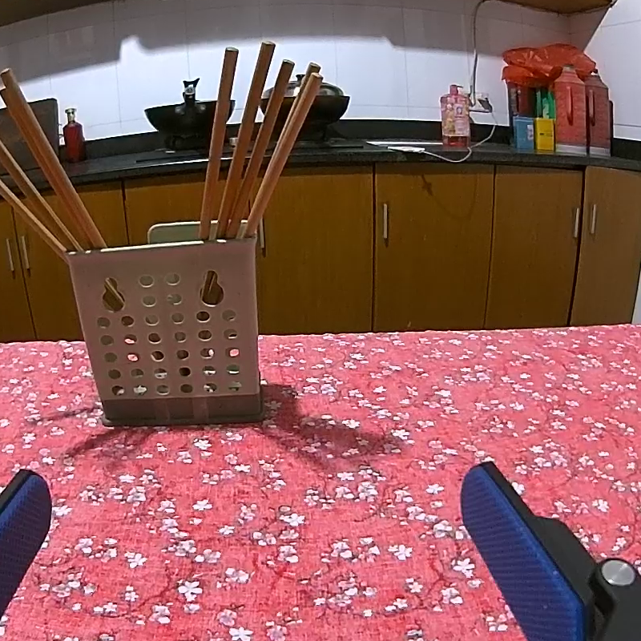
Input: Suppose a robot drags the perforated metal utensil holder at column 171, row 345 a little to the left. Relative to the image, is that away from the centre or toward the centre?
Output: Away from the centre
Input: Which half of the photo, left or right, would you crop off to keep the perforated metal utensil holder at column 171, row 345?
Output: Right
